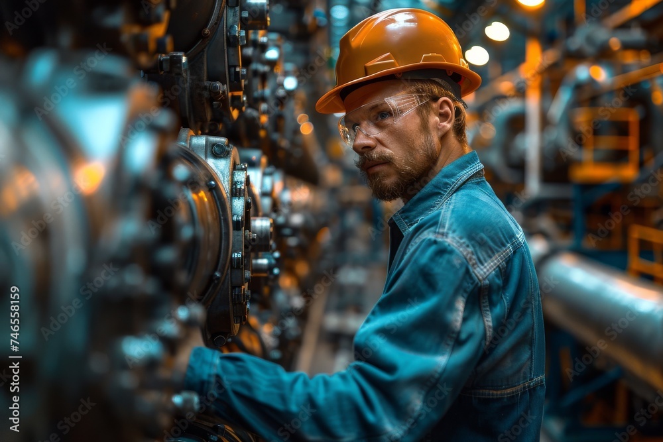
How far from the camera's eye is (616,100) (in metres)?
5.62

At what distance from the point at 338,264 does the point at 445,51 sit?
7574 millimetres

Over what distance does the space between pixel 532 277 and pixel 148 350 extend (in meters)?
0.83

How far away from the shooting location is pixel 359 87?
1399 mm

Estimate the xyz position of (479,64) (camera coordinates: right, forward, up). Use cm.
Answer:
(148, 588, 157)

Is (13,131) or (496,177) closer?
(13,131)

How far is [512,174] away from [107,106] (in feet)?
27.6

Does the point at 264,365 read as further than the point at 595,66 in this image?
No

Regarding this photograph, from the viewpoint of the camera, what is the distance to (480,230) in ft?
3.56

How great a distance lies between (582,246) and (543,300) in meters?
0.93

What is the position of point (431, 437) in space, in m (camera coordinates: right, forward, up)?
(0.21, 1.22, -0.45)

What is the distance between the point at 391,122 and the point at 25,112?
0.84 meters

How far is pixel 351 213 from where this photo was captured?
12102 mm

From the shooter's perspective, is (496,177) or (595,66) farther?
(496,177)

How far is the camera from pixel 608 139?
605 centimetres

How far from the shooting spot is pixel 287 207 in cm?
261

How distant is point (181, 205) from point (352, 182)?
13500 millimetres

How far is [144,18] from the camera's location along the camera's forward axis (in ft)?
2.55

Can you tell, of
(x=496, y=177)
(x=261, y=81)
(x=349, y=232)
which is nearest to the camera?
(x=261, y=81)

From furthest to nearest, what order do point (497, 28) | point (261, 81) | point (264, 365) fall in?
point (497, 28)
point (261, 81)
point (264, 365)

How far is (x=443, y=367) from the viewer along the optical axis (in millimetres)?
953

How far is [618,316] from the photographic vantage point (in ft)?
10.6

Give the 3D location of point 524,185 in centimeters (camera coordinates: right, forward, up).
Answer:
(286, 867, 52)
